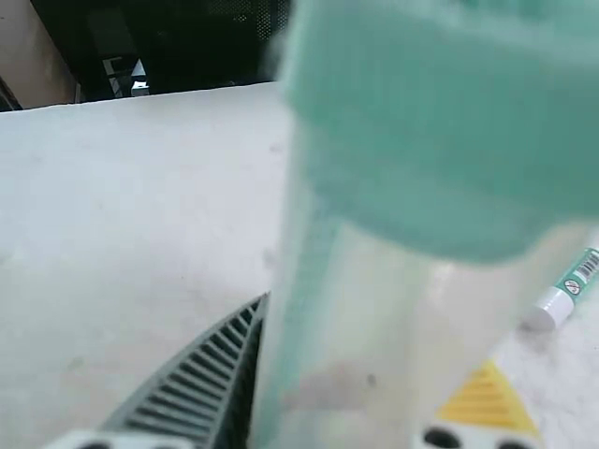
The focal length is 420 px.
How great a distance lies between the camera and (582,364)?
0.24 meters

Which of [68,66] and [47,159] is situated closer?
[47,159]

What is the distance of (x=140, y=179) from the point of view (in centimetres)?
35.3

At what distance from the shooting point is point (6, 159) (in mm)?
372

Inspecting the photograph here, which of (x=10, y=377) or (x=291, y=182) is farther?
(x=291, y=182)

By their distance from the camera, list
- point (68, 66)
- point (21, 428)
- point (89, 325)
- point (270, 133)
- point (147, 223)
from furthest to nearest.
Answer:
point (68, 66)
point (270, 133)
point (147, 223)
point (89, 325)
point (21, 428)

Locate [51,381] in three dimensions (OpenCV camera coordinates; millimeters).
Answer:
(-137, 86, 234)

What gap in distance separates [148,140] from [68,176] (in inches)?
2.91

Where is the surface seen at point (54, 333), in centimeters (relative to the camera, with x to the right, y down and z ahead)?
(-14.7, 6.5, 25.4)

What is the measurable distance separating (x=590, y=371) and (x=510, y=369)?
44 millimetres

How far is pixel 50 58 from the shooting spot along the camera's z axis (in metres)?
1.15

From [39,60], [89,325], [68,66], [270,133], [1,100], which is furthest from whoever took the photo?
[68,66]

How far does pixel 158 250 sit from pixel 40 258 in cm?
8.0

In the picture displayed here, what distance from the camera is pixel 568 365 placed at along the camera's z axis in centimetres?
23.6

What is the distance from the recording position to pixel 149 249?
0.30m

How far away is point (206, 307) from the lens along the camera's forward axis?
0.27 m

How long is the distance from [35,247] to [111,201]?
62 millimetres

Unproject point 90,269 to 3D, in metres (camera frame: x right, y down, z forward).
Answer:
(-0.142, 0.030, 0.288)

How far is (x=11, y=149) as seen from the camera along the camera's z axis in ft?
1.25

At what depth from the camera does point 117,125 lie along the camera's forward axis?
40.7 cm

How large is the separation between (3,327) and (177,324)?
0.11 metres

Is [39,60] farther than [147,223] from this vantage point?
Yes

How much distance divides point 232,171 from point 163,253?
0.322ft
